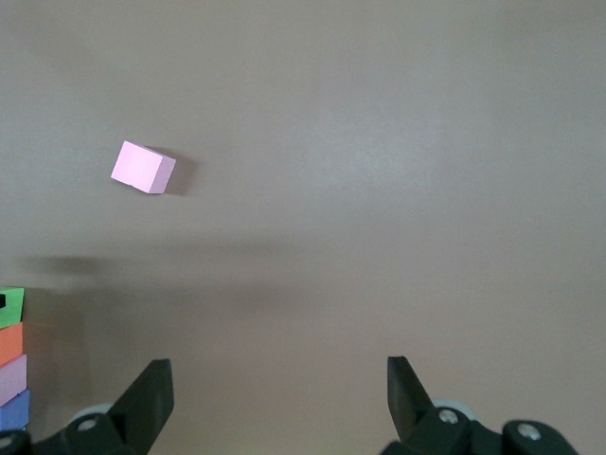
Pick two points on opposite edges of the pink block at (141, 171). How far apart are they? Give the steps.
Physical span ≈ 5.9 cm
Edges: (135, 187), (150, 150)
Span in the image = √((150 − 135)² + (187 − 150)²) = 40 px
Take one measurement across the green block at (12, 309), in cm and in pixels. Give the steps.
Physical span ≈ 6.1 cm
Edges: (12, 288), (12, 324)
Span in the image = 324 − 288 = 36 px
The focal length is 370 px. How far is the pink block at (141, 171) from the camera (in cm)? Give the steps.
Depth = focal length × physical span ÷ span in the image = 370 × 5.9 ÷ 40 = 54.6 cm
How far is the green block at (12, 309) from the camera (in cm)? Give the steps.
Depth = focal length × physical span ÷ span in the image = 370 × 6.1 ÷ 36 = 62.7 cm
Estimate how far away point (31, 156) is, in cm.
60.3
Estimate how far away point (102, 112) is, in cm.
59.3
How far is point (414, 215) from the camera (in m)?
0.606
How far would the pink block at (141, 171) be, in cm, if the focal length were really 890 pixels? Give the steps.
Depth = focal length × physical span ÷ span in the image = 890 × 5.9 ÷ 40 = 131.3 cm
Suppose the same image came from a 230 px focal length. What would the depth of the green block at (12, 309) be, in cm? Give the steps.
Depth = focal length × physical span ÷ span in the image = 230 × 6.1 ÷ 36 = 39.0 cm
